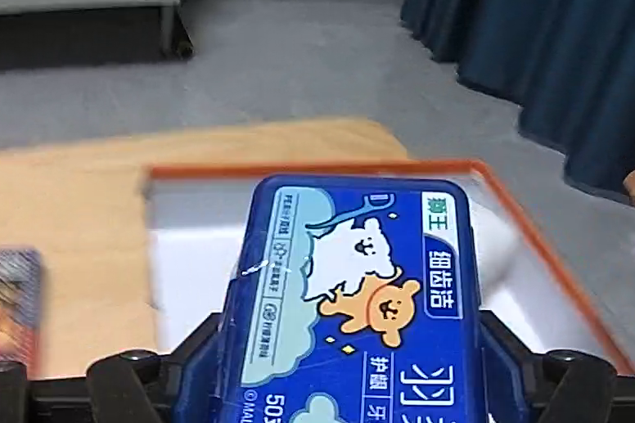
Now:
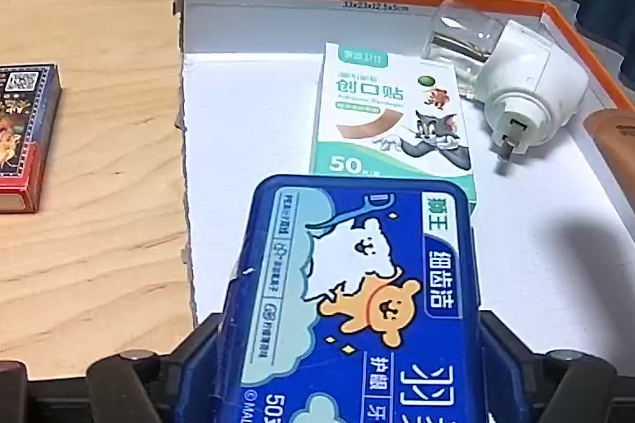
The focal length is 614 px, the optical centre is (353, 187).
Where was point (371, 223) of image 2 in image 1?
moved
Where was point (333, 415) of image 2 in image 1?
moved
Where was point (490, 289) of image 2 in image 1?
out of view
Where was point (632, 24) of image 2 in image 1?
[574, 121]
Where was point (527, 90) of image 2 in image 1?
hidden
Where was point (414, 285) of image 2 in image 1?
moved
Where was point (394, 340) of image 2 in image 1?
moved
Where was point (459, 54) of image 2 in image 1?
hidden
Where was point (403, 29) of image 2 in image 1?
hidden
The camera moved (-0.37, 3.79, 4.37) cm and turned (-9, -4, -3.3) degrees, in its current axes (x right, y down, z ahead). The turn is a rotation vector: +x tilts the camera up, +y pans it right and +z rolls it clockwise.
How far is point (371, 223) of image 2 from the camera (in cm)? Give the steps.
Match in image 1: it moved, so can't triangulate
Estimated depth: about 15.2 cm
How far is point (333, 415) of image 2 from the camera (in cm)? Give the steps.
Match in image 1: it moved, so can't triangulate
Estimated depth: about 11.6 cm
